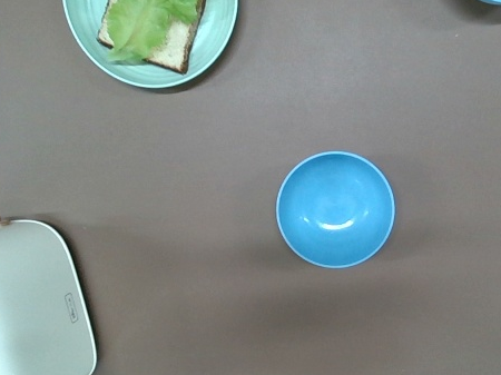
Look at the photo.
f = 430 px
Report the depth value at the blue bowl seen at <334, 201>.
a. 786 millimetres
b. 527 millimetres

b

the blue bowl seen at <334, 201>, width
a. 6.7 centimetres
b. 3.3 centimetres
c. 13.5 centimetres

c

